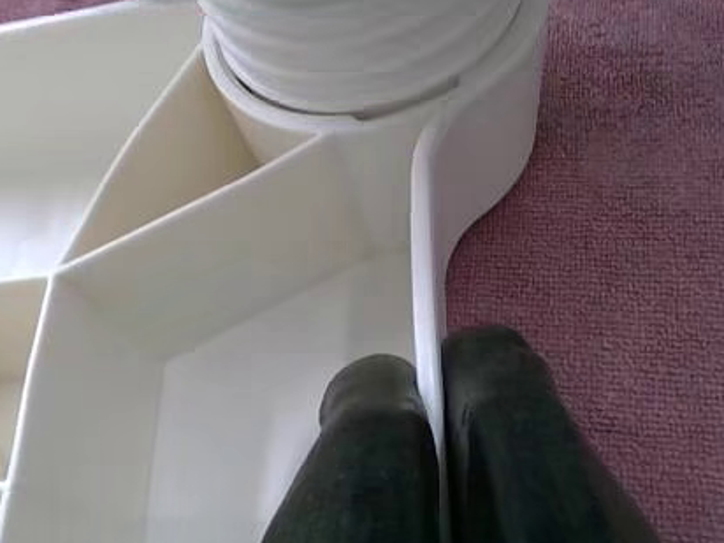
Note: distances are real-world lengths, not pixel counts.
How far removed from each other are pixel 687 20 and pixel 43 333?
0.444ft

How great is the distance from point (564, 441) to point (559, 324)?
0.061m

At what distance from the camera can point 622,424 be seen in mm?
111

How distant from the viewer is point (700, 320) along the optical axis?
11.5 centimetres

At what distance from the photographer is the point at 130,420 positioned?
13.5 centimetres

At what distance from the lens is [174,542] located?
0.127 metres

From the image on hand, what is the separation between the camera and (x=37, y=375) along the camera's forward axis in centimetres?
12.0

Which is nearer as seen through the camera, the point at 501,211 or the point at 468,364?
the point at 468,364

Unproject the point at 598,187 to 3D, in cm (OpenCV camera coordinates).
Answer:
(4.3, -1.5, 13.2)

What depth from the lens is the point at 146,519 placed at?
0.131 metres

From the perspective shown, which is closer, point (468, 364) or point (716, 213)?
point (468, 364)

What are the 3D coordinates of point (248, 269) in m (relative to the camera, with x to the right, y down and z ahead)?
(-0.021, 0.000, 0.136)

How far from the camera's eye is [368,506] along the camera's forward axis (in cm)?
5.9

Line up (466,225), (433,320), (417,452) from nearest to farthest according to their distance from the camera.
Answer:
(417,452) < (433,320) < (466,225)

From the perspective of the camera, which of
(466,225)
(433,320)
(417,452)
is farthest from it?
(466,225)

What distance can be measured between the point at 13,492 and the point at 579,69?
0.128m

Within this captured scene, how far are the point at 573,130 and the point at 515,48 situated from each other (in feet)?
0.135

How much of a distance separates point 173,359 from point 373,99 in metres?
0.072

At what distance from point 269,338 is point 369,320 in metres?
0.021

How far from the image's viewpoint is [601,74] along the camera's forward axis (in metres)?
0.144

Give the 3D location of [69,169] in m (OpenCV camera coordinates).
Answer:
(-0.075, -0.026, 0.186)

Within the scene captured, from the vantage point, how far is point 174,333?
14.3 centimetres

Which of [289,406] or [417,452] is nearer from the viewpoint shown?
[417,452]
